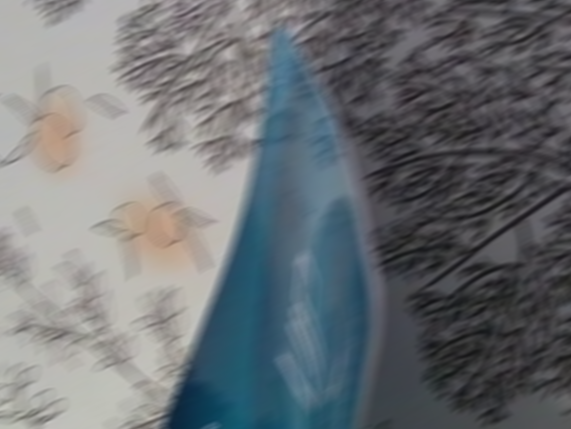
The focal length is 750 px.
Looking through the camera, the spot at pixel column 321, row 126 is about 3.7 inches away.
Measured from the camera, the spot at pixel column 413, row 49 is 3.7 inches away.
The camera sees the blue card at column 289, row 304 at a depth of 3.9 inches.
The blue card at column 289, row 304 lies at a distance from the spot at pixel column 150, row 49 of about 1.9 inches.
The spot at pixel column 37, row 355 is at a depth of 5.9 inches.
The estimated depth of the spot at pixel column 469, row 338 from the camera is 3.7 inches.
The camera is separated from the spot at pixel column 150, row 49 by 4.7 inches.
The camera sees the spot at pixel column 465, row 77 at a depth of 3.5 inches.
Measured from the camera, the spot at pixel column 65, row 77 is 5.2 inches away.
